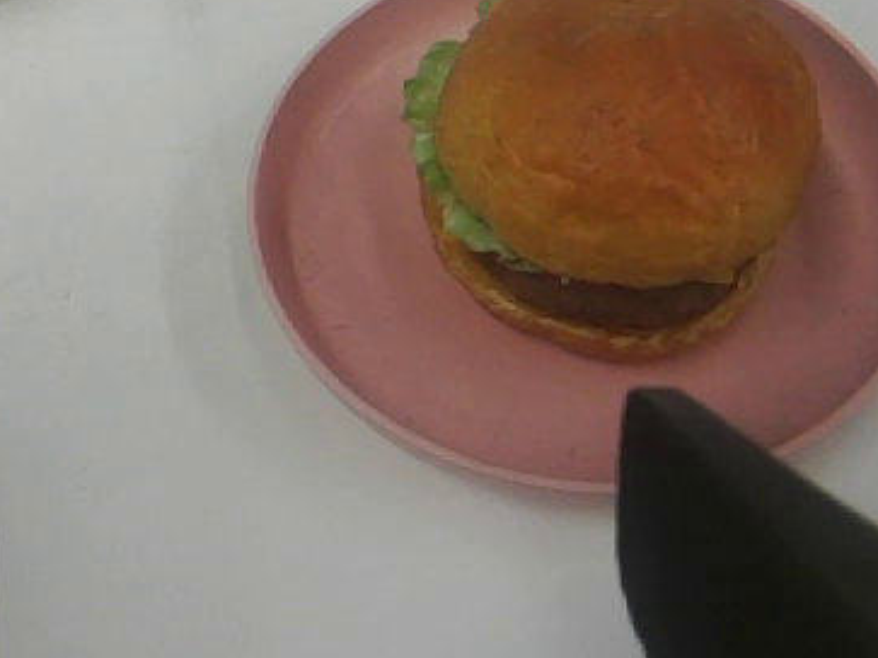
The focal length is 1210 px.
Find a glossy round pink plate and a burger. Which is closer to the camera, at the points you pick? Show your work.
Glossy round pink plate: pixel (487, 397), depth ~ 37.8 cm
Burger: pixel (615, 131), depth ~ 31.1 cm
Comparison: 31.1 < 37.8
Closer to the camera: burger
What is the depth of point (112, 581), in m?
0.36
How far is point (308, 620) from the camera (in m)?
0.35
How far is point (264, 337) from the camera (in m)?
0.41
